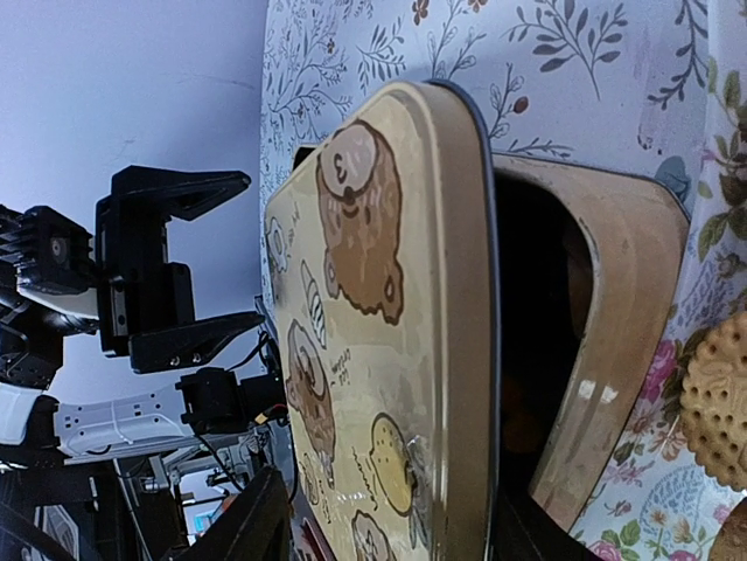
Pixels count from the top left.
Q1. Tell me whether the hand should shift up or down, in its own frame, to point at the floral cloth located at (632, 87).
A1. up

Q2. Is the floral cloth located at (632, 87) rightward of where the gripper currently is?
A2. yes

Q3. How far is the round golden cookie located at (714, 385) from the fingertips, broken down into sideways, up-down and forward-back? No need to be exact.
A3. 8cm to the right, 3cm up, 1cm back

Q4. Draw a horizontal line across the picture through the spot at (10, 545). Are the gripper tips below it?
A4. no

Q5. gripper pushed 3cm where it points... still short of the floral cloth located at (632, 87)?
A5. yes

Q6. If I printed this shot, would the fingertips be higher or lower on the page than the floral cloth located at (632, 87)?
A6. lower

